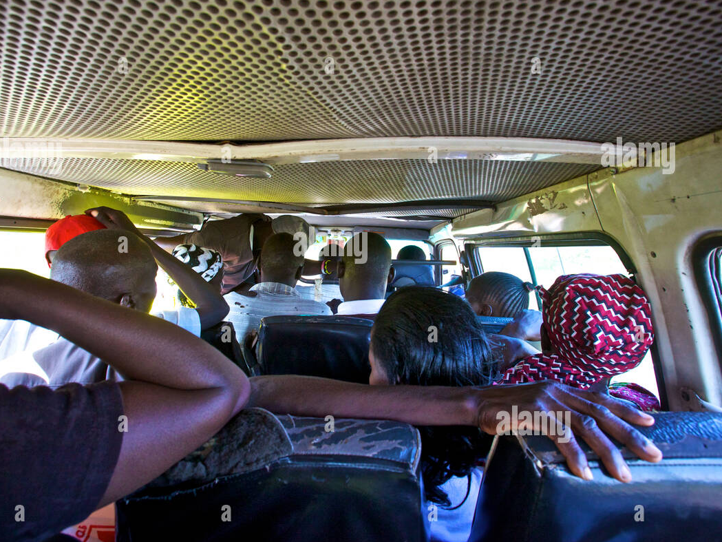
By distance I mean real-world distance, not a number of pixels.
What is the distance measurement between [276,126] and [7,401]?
4.33ft

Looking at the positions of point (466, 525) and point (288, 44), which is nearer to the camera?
point (288, 44)

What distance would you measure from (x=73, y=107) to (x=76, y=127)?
11.0 inches

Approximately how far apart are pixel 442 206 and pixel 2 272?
3.39m

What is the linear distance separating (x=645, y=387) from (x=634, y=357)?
0.83 metres

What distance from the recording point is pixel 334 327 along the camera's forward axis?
2.25m

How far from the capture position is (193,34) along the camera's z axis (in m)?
1.00

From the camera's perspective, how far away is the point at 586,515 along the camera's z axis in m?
0.83

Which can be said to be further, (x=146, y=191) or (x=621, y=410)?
(x=146, y=191)

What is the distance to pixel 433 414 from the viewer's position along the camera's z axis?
44.9 inches

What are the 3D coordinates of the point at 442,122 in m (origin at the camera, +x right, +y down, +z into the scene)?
(0.31, -0.59, 1.67)

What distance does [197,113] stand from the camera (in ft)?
5.01

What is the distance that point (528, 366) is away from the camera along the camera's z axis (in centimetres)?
177

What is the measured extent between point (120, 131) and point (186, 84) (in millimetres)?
697

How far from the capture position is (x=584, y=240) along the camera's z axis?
261 cm

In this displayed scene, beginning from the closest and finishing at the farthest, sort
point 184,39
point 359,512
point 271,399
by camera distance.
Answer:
point 359,512 < point 184,39 < point 271,399

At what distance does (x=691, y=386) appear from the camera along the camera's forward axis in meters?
1.95

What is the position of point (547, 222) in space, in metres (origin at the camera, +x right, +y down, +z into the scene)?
(1.23, -0.32, 2.85)

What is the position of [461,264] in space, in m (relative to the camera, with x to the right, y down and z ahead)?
(1.20, -0.08, 5.13)

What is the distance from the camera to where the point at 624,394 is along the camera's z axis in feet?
6.60

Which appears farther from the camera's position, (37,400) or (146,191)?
(146,191)

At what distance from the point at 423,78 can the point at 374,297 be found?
2.61 meters

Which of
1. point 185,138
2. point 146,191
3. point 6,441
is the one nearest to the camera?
point 6,441
